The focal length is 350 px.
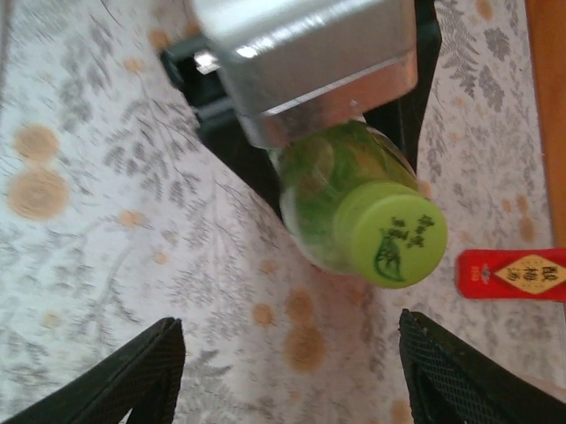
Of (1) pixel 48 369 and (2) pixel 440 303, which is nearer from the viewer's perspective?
(1) pixel 48 369

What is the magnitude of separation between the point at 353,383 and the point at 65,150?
0.34 m

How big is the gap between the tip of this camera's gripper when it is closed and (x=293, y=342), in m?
0.25

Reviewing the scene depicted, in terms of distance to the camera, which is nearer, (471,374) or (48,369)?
(471,374)

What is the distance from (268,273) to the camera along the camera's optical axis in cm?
33.2

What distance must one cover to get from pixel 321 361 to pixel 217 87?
0.967ft

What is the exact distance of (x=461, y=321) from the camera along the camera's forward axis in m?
0.43

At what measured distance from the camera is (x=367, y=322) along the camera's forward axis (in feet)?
1.22

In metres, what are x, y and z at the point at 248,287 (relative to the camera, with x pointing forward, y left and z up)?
(0.321, 0.034, -0.067)

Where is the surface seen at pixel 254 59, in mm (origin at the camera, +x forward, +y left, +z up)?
(64, 6, 29)

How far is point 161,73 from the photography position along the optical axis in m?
0.32

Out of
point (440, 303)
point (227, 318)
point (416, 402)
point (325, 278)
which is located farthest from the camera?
point (440, 303)

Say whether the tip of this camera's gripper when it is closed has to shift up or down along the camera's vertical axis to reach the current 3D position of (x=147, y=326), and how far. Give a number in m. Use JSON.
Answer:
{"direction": "down", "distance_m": 0.059}

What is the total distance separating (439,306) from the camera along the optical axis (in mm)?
417

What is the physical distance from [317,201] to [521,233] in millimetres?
509

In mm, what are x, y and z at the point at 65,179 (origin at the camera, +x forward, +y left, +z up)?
(271, 174, 28)

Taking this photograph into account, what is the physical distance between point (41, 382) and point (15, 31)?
0.27 m

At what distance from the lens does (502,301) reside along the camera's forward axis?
46.8cm

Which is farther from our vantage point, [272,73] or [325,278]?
[325,278]

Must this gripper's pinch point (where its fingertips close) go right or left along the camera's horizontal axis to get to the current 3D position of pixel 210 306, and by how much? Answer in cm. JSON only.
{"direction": "left", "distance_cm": 6.7}

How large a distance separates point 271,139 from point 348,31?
2.6 centimetres

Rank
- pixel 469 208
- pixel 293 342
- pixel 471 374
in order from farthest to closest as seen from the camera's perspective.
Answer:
1. pixel 469 208
2. pixel 293 342
3. pixel 471 374

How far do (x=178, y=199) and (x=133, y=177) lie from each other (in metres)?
0.04

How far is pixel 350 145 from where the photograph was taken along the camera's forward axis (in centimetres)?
13.0

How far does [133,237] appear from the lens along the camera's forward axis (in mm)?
286

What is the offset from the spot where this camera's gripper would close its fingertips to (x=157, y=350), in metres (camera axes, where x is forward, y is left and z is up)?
(-0.018, 0.031, 0.001)

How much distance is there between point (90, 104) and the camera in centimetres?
28.6
